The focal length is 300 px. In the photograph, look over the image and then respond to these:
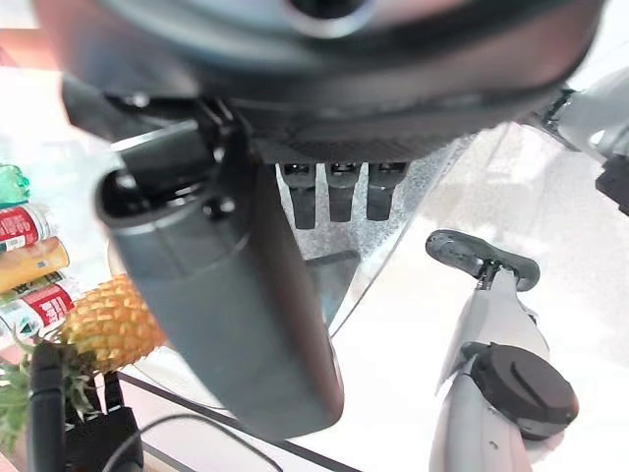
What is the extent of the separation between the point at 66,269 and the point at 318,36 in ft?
1.93

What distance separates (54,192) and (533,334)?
656 millimetres

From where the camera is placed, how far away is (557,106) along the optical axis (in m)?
0.41

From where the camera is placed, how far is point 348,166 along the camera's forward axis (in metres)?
0.14

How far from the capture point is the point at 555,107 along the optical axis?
409 millimetres

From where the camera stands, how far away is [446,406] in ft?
0.84

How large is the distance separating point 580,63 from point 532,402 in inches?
10.83

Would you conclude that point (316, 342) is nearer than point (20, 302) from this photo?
Yes

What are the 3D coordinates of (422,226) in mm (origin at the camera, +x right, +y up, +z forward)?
(230, 38, 626)

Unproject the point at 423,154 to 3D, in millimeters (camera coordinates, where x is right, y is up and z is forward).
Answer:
(29, 24, 79)

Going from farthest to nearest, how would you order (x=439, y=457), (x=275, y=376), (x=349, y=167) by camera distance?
(x=439, y=457) → (x=349, y=167) → (x=275, y=376)

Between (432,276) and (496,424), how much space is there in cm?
43.5

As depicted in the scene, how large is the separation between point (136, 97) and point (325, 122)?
3.1cm

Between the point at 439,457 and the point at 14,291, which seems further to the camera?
the point at 14,291

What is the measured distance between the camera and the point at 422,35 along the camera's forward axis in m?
0.04

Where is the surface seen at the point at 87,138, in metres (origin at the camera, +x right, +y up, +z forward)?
(-0.270, 0.128, 0.356)

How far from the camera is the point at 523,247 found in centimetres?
57.0

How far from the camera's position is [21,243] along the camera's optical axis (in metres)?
0.41

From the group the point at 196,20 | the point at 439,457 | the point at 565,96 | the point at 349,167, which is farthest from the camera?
the point at 565,96

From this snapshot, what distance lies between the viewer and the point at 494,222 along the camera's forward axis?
22.65 inches

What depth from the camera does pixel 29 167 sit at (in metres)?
0.43

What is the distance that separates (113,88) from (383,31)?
0.135ft

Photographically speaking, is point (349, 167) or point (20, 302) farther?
point (20, 302)
